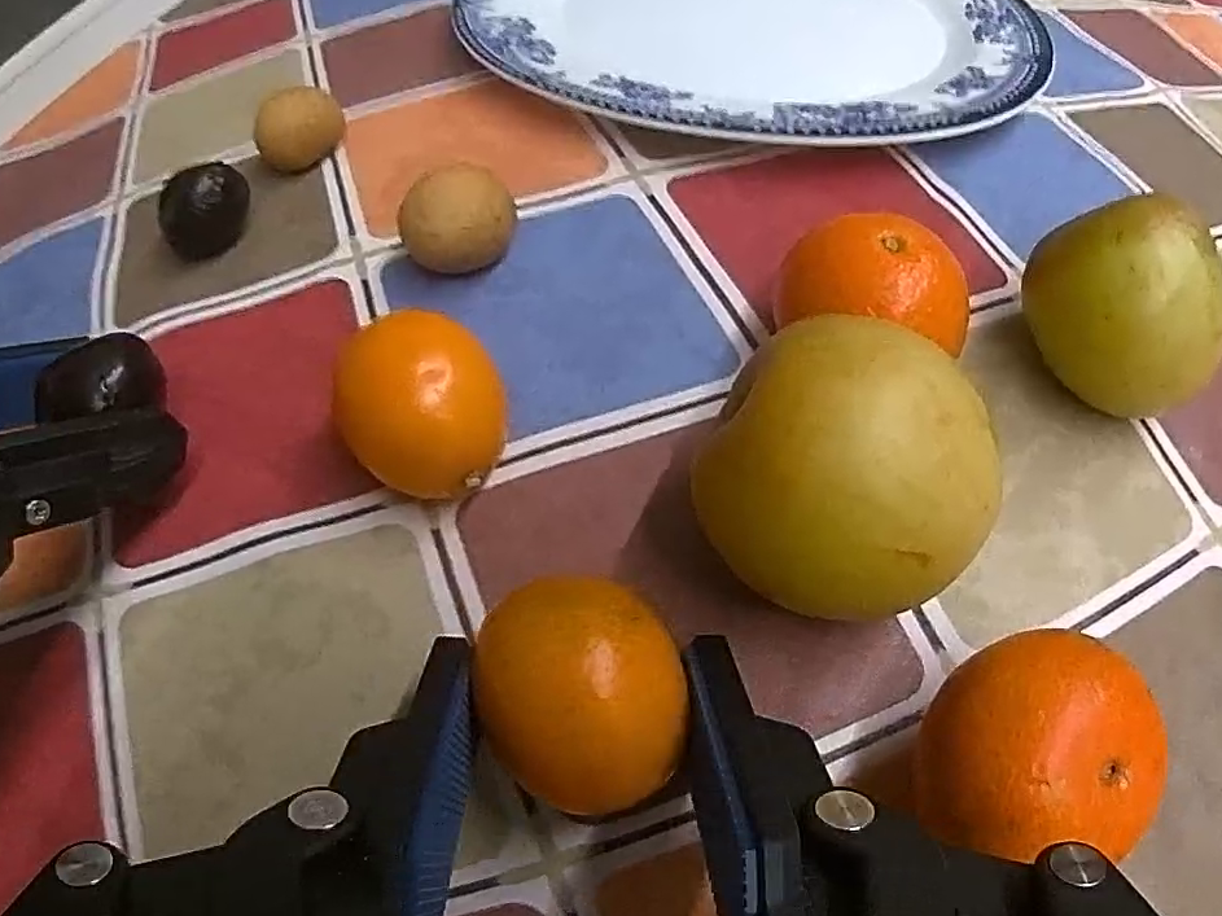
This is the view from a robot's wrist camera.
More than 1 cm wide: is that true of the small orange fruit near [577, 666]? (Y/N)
Y

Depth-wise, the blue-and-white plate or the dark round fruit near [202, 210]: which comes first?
Weighing the blue-and-white plate against the dark round fruit near [202, 210] for camera distance, the nearer is the dark round fruit.

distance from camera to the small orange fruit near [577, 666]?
Looking through the camera, the small orange fruit near [577, 666] is about 10.1 cm away.

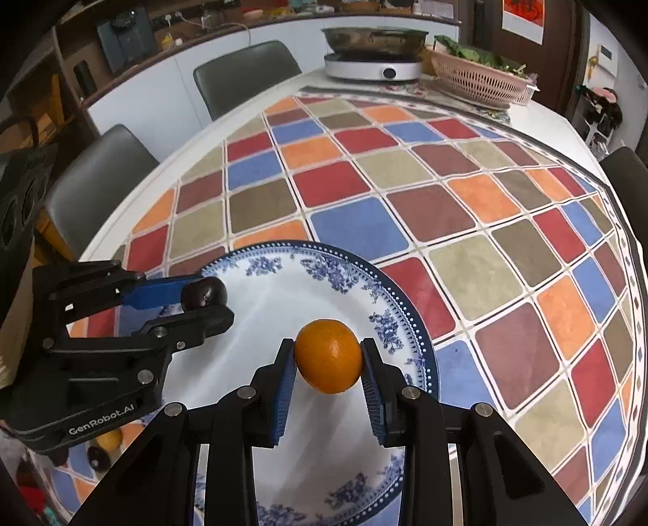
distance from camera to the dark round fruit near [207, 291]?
Looking through the camera, the dark round fruit near [207, 291] is about 14.4 cm away.

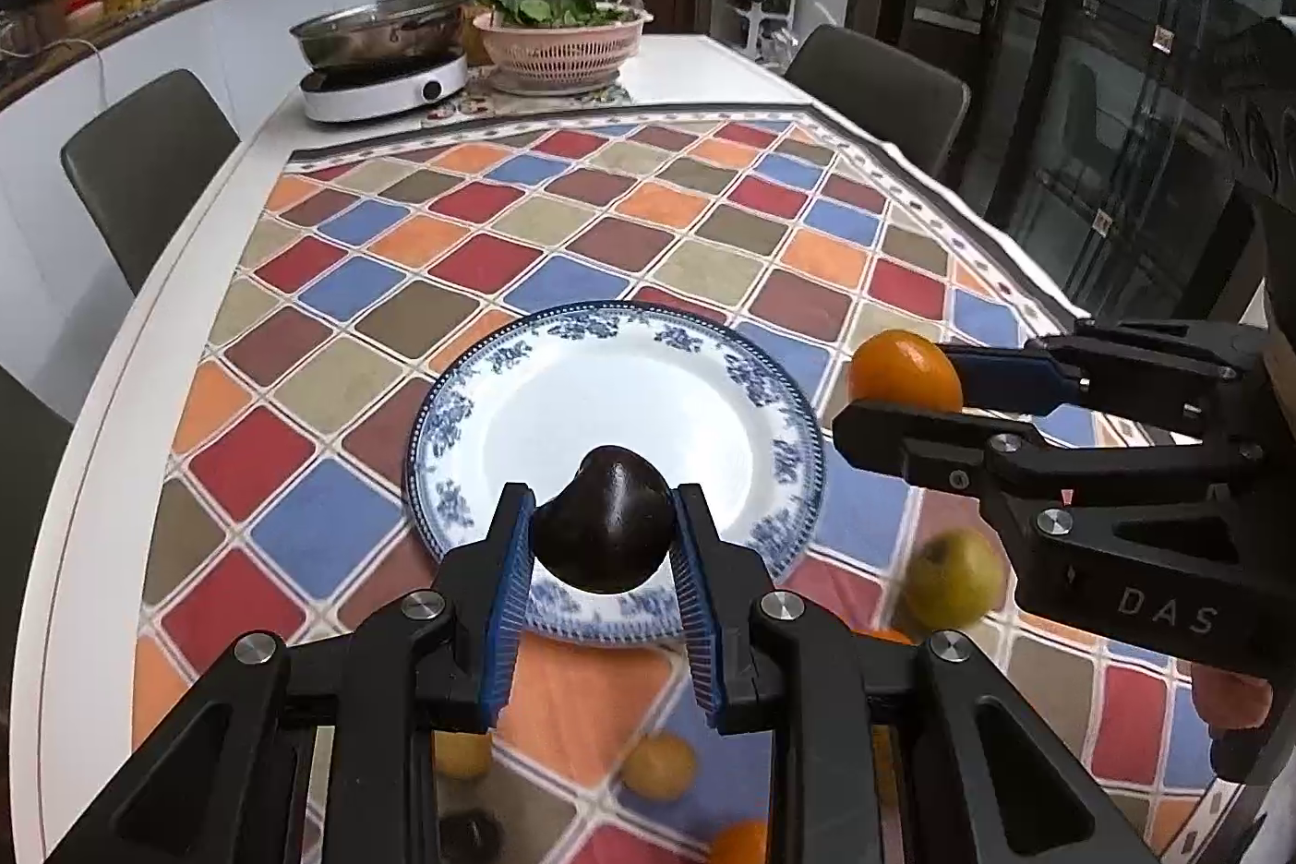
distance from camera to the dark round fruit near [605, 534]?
Looking through the camera, the dark round fruit near [605, 534] is about 10.1 cm away.

